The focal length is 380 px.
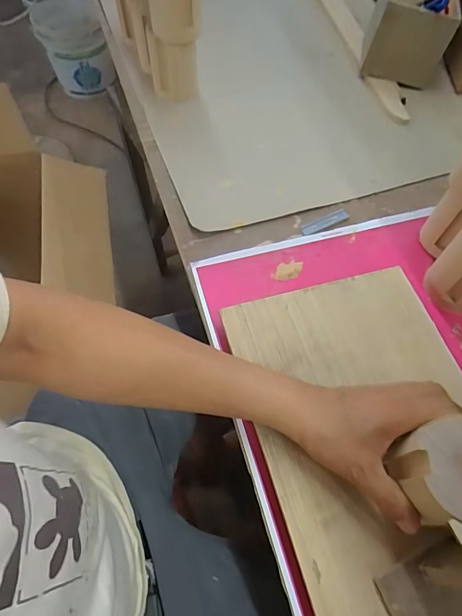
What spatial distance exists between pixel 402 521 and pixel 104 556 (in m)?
0.260

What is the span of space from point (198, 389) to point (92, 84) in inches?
68.33

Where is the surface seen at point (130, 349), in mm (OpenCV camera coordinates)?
(-84, 35, 323)

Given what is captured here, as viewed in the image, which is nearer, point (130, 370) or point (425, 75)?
point (130, 370)

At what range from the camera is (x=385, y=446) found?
0.315 meters

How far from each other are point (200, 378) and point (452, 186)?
38.5 cm

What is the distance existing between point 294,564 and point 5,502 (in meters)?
0.271

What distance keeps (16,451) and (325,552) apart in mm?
271

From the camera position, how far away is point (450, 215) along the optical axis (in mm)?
473

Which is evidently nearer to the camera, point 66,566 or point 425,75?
point 66,566

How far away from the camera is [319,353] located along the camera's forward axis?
430 mm

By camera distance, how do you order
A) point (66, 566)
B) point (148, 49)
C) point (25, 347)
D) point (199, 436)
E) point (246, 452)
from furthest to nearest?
1. point (199, 436)
2. point (148, 49)
3. point (246, 452)
4. point (25, 347)
5. point (66, 566)

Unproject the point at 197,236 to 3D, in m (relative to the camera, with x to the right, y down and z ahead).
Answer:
(-0.048, -0.102, 0.559)

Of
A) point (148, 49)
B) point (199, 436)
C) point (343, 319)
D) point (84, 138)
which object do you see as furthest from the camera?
point (84, 138)

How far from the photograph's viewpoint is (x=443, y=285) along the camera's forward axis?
466 mm

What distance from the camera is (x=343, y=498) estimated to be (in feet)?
1.165

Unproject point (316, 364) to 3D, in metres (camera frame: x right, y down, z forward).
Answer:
(0.096, 0.063, 0.423)

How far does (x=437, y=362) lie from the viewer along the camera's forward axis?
16.44 inches

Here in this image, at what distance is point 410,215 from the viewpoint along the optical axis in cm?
56.0

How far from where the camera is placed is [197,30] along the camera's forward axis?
1.956 ft

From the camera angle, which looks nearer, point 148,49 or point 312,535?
point 312,535

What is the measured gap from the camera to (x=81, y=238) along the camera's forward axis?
0.844 metres

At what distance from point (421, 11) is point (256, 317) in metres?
0.576
